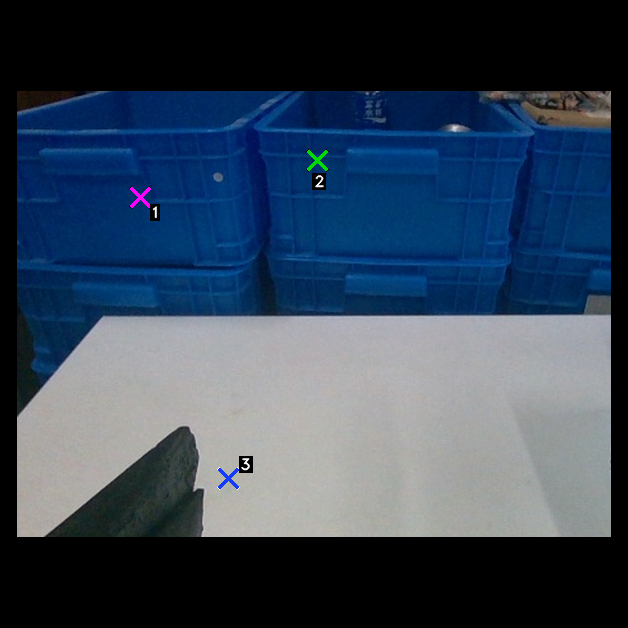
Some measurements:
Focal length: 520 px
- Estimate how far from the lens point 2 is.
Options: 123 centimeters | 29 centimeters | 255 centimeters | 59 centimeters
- 59 centimeters
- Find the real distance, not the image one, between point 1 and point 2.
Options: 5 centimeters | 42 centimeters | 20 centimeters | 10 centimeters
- 20 centimeters
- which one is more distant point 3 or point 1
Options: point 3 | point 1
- point 1
